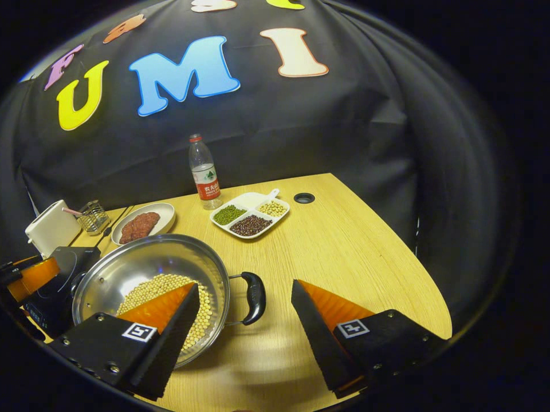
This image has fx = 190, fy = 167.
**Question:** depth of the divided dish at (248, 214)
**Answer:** 41.8 cm

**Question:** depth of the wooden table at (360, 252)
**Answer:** 29.5 cm

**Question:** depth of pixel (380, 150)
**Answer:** 52.5 cm

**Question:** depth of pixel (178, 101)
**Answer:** 41.8 cm

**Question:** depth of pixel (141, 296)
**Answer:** 21.0 cm

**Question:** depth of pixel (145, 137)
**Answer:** 44.7 cm

